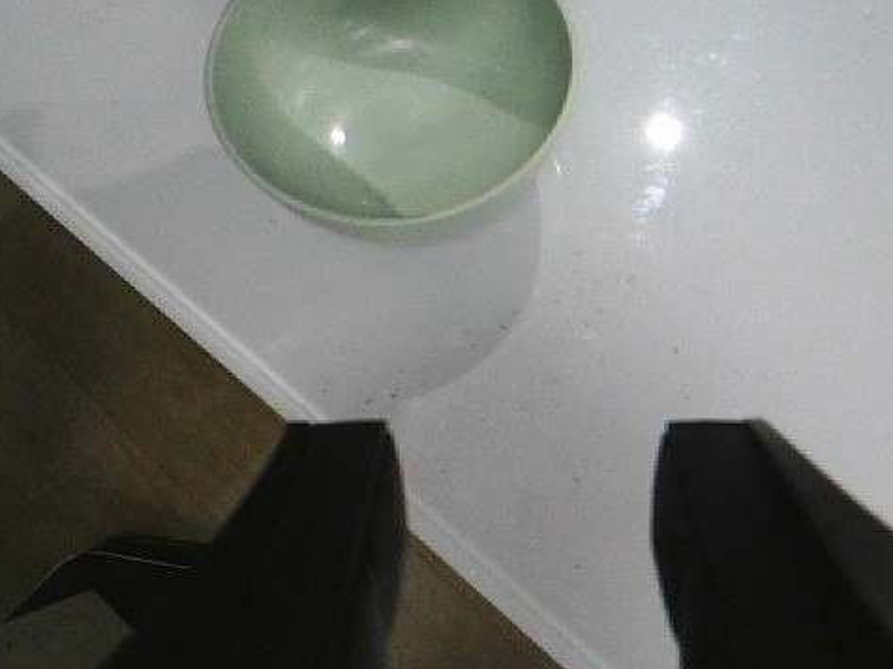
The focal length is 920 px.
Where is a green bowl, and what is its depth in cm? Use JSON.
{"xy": [389, 62], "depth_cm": 39.6}
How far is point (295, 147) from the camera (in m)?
0.365
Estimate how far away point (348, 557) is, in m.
0.085
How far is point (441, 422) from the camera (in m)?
0.337
